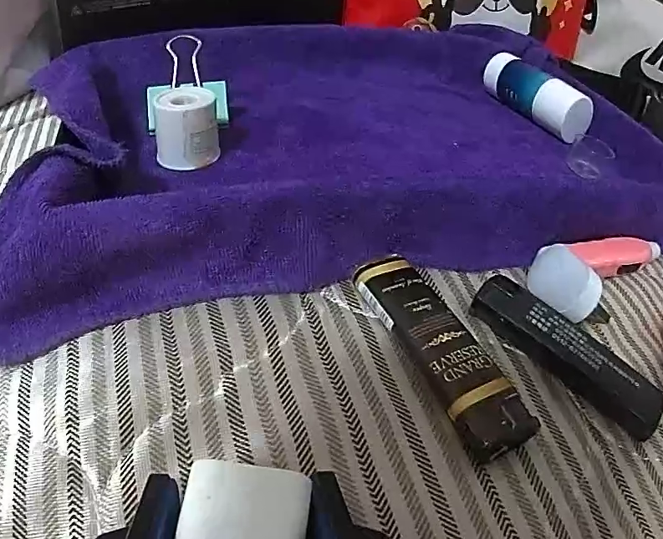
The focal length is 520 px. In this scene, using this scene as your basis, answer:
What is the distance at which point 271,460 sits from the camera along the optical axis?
127 mm

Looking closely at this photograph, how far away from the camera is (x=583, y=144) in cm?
30.7

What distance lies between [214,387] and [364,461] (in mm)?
48

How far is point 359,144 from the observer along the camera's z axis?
0.256m

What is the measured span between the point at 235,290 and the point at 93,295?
4.7 centimetres

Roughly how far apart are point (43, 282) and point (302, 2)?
0.993ft

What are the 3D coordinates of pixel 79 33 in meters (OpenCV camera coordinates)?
(-0.166, -0.175, 0.303)

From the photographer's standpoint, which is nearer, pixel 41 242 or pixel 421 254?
pixel 41 242

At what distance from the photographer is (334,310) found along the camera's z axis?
0.172m

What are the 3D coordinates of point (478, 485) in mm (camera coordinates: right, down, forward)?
(42, 57, 129)

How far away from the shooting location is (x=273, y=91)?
30.1cm

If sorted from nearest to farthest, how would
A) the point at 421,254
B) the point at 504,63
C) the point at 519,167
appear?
the point at 421,254 → the point at 519,167 → the point at 504,63

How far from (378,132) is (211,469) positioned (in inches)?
8.43

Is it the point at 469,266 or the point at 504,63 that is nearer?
the point at 469,266

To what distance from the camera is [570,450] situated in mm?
140

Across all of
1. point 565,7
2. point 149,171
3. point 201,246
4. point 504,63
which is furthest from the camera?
point 565,7

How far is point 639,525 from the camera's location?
0.400 feet

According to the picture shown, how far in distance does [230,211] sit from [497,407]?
9.7cm

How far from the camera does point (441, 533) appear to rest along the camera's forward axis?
116 mm

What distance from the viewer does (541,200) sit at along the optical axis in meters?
0.186

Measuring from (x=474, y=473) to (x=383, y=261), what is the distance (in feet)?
0.256

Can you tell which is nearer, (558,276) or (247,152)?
(558,276)

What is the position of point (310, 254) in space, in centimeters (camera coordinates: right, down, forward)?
(-0.7, -0.5, 16.8)
